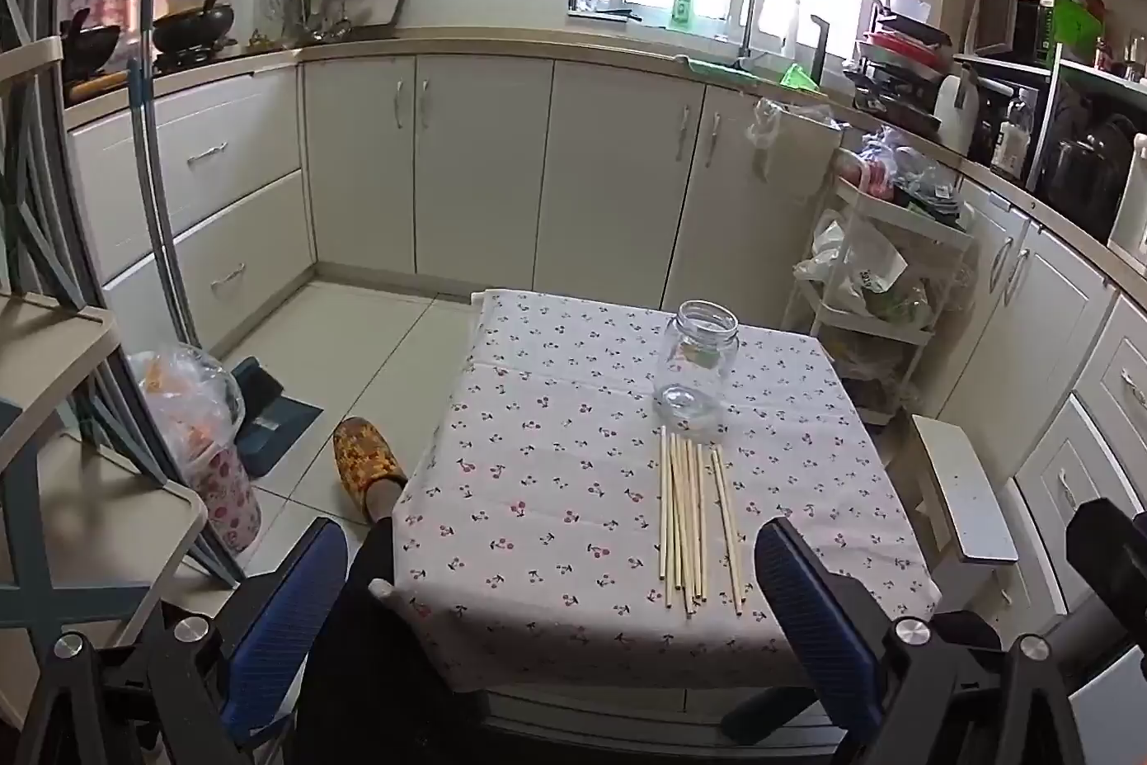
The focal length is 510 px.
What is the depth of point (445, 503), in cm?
43.4
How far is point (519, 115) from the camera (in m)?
1.173
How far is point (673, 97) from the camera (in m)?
1.070
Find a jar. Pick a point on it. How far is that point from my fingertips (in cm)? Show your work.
Where the fingertips would meet: at (547, 513), depth ≈ 13.1 cm
Jar: at (700, 340), depth ≈ 50.8 cm
Forward = object depth - fingertip depth = 50.8 - 13.1 = 37.7 cm
Right of the fingertips ≈ 15.7 cm
Down from the fingertips ≈ -7.6 cm
Total distance = √(forward² + right² + down²) = √(37.7² + 15.7² + (-7.6)²) = 41.5 cm
